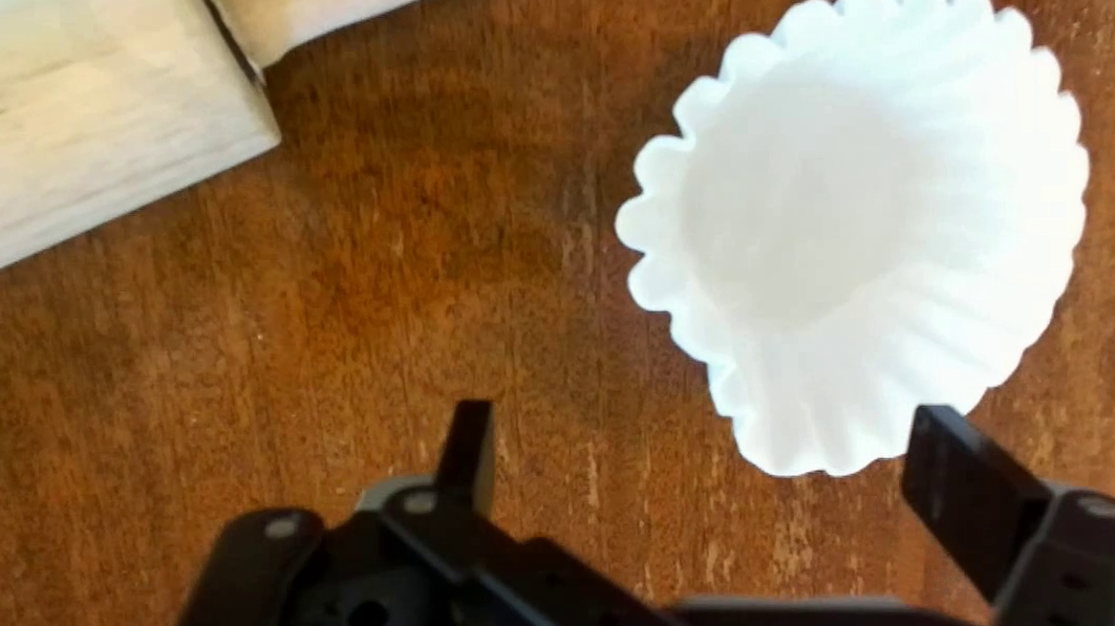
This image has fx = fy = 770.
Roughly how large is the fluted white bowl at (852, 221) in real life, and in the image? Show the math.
Physical size ≈ 13.5 cm
Edge pixels: (678, 345), (1060, 80)
Size in the image = √((1060 - 678)² + (345 - 80)²) = 465 px
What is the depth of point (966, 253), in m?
0.252
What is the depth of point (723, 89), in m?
0.202
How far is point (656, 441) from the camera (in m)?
0.283
